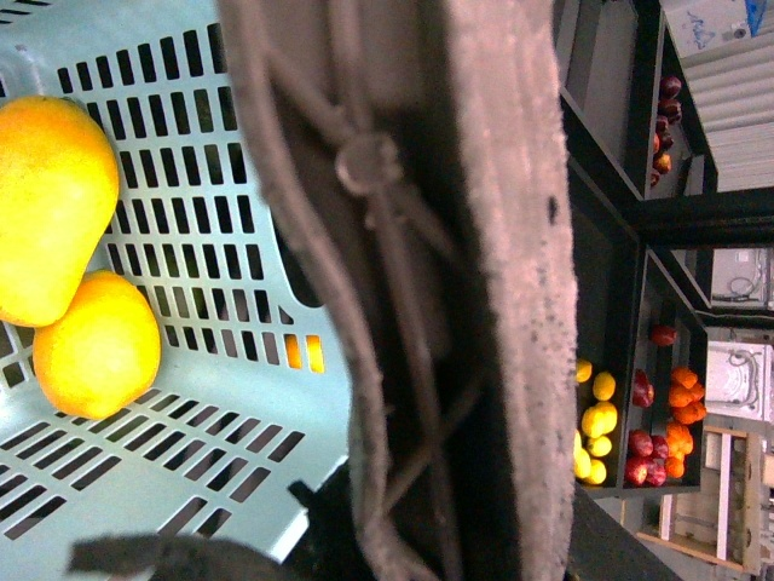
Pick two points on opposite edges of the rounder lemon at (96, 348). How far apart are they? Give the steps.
Physical span ≈ 6.0 cm
Edges: (62, 317), (145, 392)
Span in the image = sqrt((145 - 62)^2 + (392 - 317)^2) = 112 px
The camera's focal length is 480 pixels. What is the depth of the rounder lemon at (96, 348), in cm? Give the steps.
Distance from the camera = focal length * physical span / span in the image = 480 * 6.0 / 112 = 25.7 cm
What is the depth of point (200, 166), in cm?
25.3
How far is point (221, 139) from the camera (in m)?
0.246
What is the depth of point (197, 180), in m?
0.258
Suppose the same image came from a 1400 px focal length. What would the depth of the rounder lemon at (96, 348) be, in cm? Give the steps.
Distance from the camera = focal length * physical span / span in the image = 1400 * 6.0 / 112 = 75.0 cm
